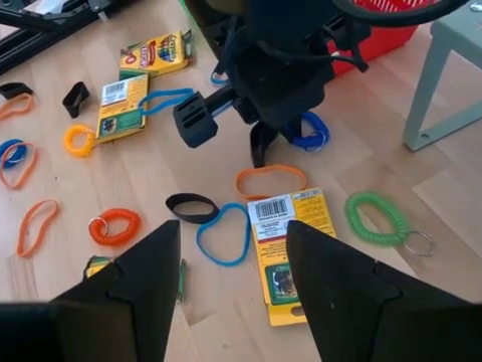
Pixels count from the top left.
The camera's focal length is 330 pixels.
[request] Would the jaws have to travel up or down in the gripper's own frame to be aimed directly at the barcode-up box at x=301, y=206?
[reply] down
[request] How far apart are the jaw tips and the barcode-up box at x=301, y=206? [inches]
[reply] 8.2
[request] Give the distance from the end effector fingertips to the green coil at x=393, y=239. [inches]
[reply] 8.8
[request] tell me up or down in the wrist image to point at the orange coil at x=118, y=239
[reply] down
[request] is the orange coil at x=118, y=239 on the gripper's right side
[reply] No.
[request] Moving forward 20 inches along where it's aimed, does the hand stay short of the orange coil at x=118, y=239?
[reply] No.
